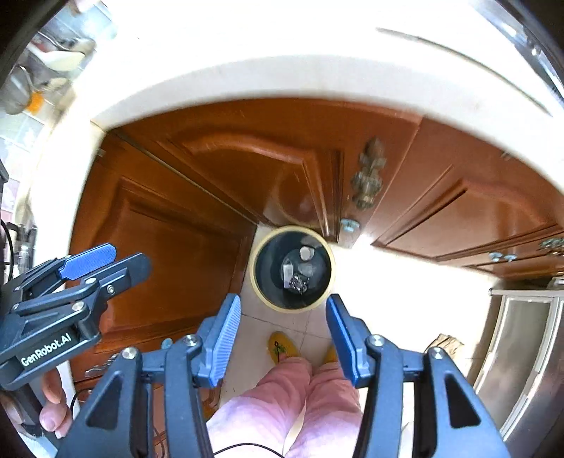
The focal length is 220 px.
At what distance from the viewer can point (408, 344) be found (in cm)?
68.0

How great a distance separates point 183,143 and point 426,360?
12.56 inches

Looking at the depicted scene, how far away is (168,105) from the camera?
0.459 ft

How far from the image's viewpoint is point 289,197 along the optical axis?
0.384m

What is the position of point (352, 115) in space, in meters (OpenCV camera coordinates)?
(0.047, -0.086, 0.124)

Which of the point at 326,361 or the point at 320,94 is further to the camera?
the point at 326,361

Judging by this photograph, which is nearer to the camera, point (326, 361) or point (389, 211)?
point (389, 211)

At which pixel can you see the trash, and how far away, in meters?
[298,276], 0.787 meters

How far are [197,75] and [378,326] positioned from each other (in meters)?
0.864

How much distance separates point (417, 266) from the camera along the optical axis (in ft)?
2.354

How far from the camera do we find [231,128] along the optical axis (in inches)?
7.37

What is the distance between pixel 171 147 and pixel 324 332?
0.767 m

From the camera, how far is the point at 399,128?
0.118 meters

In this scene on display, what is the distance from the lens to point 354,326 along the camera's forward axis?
86mm

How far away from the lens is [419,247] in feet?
1.706

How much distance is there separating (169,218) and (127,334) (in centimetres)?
24.9

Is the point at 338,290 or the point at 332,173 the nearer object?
the point at 332,173

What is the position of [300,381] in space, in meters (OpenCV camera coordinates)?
(0.056, 0.452, 0.594)
